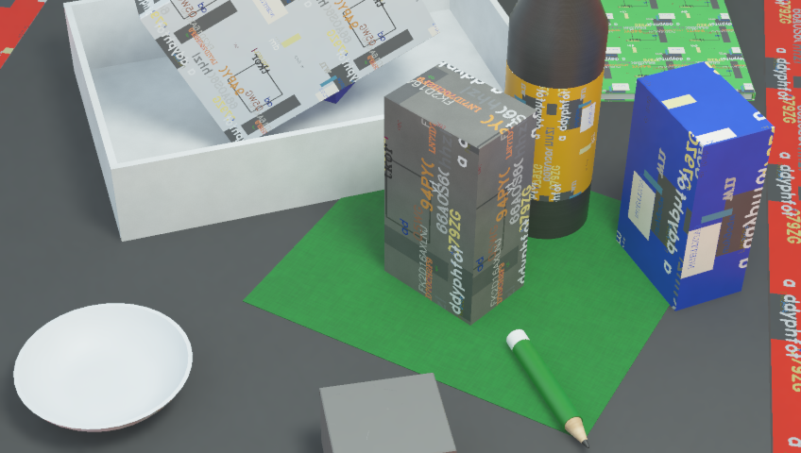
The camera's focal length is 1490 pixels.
i need the depth for the bowl located at (x=103, y=366)
In mm, please. Roughly is fine. Write numbers in words. Answer: One thousand one hundred nine millimetres.
From where this photo was taken, how far away is the box located at (x=692, y=183), in mm? Roughly is fine. Write numbers in words. Answer: One thousand eighty-six millimetres.
Looking at this photo, would you say the marker located at (x=547, y=385) is nearer to the camera than the surface at (x=276, y=101)? Yes or no? Answer: Yes.
Tell me if the surface at (x=576, y=415) is beyond 500 millimetres from the camera. Yes or no? Answer: Yes.
